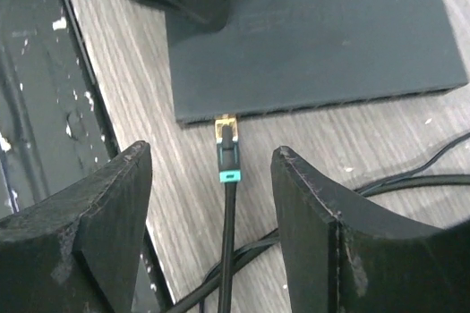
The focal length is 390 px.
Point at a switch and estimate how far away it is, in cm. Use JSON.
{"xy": [317, 21], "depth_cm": 21.6}
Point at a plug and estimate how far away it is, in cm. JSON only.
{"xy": [229, 150], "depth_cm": 20.8}
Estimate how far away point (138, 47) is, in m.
0.241
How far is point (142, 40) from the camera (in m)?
0.243
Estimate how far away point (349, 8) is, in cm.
21.7
